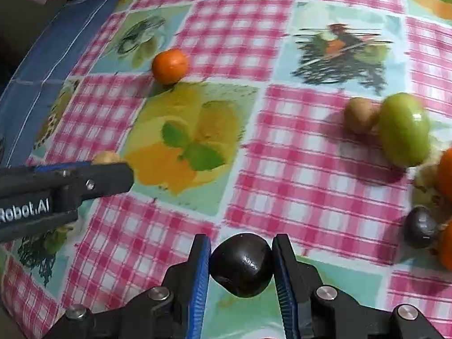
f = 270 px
<question>Is the dark plum over 0.07 meters wide? Write 1 for yes and 0 for no.</question>
<answer>0</answer>
<question>If someone slid the kiwi over to the dark plum, would it travel up or down in the frame?</question>
<answer>down</answer>
<question>With respect to the dark plum, where is the kiwi in depth from the camera: farther or closer?</question>
<answer>farther</answer>
<question>Taking the dark plum as the fixed target, in which direction, right or left, must the green mango travel within the frame?</question>
<answer>left</answer>
<question>Which horizontal direction does the dark plum take toward the kiwi in this image, right or left?</question>
<answer>right</answer>
<question>The dark plum is the goal: which vertical direction on screen gets the green mango there?</question>
<answer>down</answer>
